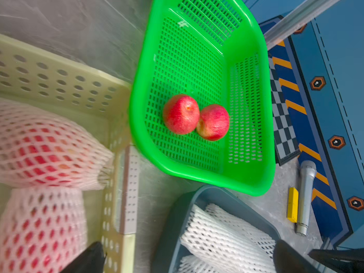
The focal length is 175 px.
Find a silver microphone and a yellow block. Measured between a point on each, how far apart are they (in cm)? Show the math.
Silver microphone: pixel (305, 197), depth ~ 52.9 cm
Yellow block: pixel (292, 205), depth ~ 50.3 cm
Gap in the image plane ~ 5.7 cm
Depth gap = 52.9 - 50.3 = 2.6 cm
Distance = sqrt(gap in the image plane**2 + depth gap**2) = sqrt(5.7**2 + 2.6**2) = 6.3 cm
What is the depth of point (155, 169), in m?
0.28
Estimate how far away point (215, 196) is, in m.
0.29
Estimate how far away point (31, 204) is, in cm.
14.1
